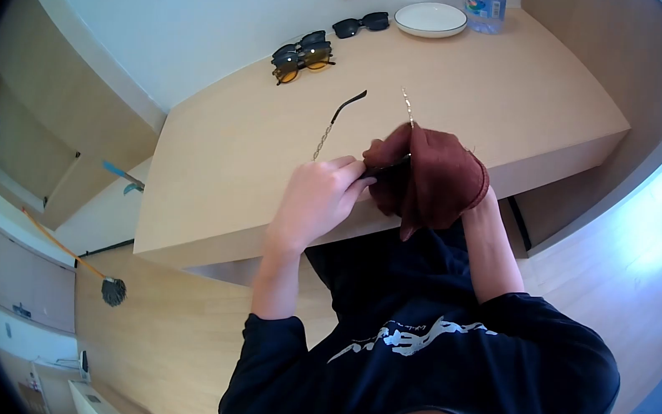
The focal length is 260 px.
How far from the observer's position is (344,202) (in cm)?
28.0

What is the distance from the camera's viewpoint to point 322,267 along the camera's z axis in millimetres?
618

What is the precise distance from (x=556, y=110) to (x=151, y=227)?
0.843 meters

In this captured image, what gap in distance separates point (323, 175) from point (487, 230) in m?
0.217

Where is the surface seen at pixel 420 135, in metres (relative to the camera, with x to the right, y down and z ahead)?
(0.090, -0.072, 0.243)

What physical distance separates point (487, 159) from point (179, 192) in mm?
576

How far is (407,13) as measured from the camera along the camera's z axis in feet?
1.478

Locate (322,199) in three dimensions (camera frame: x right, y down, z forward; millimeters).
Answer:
(-9, -7, 265)

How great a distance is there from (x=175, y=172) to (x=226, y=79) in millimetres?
289

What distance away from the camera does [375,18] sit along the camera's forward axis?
492 mm

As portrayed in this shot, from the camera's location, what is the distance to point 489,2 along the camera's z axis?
32.3cm

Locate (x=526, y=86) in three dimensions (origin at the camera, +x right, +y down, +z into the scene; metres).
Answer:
(0.355, -0.216, 0.327)

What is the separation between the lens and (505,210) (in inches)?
38.36

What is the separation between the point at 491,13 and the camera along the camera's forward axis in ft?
1.134

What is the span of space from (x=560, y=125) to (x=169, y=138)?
0.894m

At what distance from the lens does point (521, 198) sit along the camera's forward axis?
32.31 inches

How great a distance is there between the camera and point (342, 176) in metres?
0.267
